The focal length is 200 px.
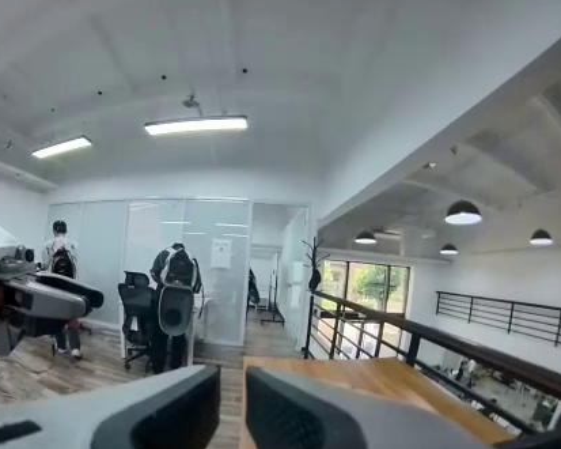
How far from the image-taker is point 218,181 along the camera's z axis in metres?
3.201

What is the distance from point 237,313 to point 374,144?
2.778 metres

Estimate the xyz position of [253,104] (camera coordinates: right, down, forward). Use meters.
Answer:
(-0.317, -1.692, 2.754)

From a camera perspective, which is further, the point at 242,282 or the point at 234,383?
the point at 242,282

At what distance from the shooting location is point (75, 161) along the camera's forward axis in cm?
285.2

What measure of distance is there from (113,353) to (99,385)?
2.615 ft

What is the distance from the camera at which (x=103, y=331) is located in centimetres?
222.1

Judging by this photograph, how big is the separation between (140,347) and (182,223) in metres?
1.931

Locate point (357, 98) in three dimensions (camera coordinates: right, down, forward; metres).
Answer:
(0.876, -1.381, 2.164)

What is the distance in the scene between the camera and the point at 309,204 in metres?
3.338

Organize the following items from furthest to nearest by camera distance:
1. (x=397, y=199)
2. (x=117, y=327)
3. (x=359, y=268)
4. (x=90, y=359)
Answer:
(x=359, y=268) → (x=397, y=199) → (x=117, y=327) → (x=90, y=359)

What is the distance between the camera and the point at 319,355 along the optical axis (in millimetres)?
2459

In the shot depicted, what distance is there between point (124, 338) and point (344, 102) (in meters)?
3.936

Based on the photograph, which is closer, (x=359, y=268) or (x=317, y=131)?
(x=317, y=131)

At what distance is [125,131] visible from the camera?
2.791m

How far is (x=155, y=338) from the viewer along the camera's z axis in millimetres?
1609

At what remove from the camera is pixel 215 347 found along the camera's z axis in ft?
8.461

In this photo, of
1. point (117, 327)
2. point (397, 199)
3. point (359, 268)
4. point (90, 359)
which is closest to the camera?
point (90, 359)

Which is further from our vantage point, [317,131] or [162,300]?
[317,131]

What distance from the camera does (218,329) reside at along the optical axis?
2779 millimetres

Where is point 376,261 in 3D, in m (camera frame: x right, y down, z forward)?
(3.055, 1.074, 6.294)

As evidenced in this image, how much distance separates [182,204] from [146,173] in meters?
0.917

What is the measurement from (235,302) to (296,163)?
242.8 centimetres
